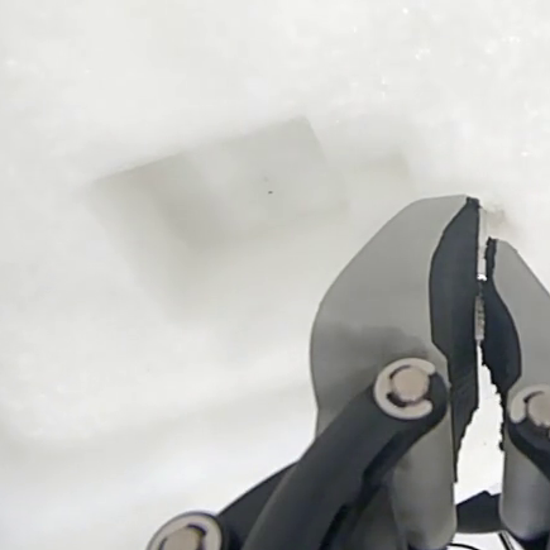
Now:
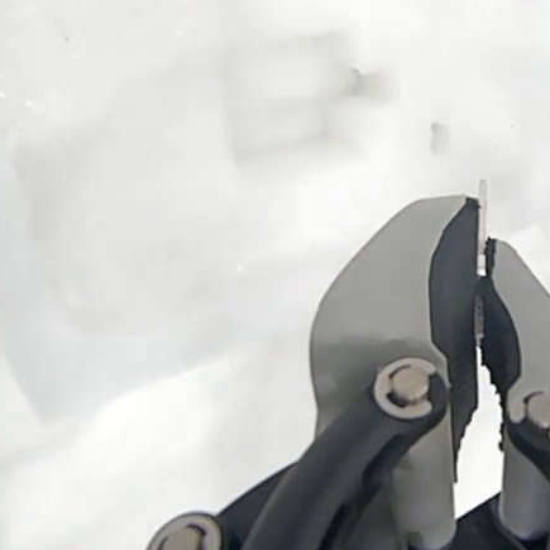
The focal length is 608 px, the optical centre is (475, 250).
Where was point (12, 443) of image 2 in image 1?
out of view
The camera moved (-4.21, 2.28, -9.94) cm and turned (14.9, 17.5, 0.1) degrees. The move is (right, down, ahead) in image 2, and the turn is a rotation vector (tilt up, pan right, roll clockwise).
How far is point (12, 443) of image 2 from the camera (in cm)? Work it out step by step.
In image 1: out of view, so can't triangulate
Estimated depth ≈ 19.6 cm
